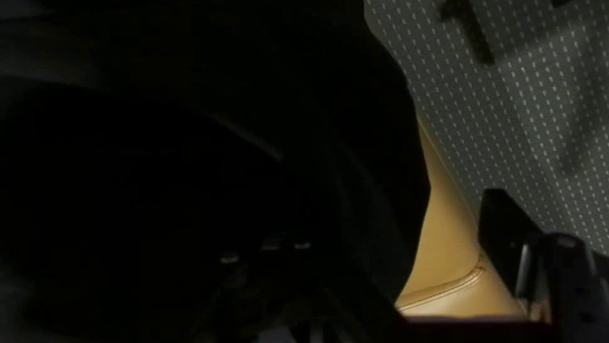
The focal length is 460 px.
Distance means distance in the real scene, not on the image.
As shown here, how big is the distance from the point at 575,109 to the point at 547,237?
1.210 m

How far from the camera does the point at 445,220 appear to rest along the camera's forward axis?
2.765ft

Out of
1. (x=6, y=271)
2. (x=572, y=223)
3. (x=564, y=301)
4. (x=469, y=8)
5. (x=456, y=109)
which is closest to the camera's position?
(x=564, y=301)

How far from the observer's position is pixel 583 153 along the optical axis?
1211 mm

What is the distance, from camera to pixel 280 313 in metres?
0.118

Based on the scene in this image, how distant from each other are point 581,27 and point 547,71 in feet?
0.388

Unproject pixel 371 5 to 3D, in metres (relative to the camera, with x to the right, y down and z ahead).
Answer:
(0.158, -0.388, 1.076)

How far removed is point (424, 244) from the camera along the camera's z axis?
874 mm

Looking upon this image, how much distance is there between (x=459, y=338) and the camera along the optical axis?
3.53 inches

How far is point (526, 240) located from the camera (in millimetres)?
128

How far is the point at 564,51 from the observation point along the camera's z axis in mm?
1077

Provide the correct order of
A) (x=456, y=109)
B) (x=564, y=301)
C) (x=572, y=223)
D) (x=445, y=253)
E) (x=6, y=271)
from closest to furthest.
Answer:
(x=564, y=301) → (x=6, y=271) → (x=445, y=253) → (x=456, y=109) → (x=572, y=223)

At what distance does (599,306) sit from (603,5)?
118.4 centimetres

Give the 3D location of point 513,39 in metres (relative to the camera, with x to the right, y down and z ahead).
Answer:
(0.496, -0.313, 1.077)

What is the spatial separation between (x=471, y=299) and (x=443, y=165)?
0.950 ft

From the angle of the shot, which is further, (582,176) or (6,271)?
(582,176)

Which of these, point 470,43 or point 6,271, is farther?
point 470,43

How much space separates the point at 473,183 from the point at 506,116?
218mm

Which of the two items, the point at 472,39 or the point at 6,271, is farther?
the point at 472,39

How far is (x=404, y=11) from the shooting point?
1.073m

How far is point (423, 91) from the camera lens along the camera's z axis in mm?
1169

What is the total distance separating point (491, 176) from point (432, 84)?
0.335m

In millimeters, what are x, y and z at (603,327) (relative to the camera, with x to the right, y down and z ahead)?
(55, 29, 82)
